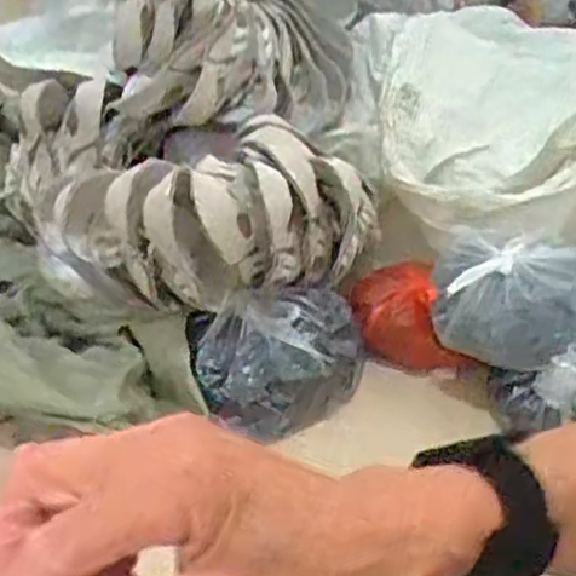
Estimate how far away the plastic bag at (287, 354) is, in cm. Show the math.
Endpoints: (198, 387), (362, 340)
Actual size ≈ 22.1 cm
Size in pixels = sqrt((362 - 198)^2 + (387 - 340)^2) = 171 px
Focal length ≈ 830 px
Depth = focal length * actual size / size in pixels = 830 * 22.1 / 171 = 107.3 cm
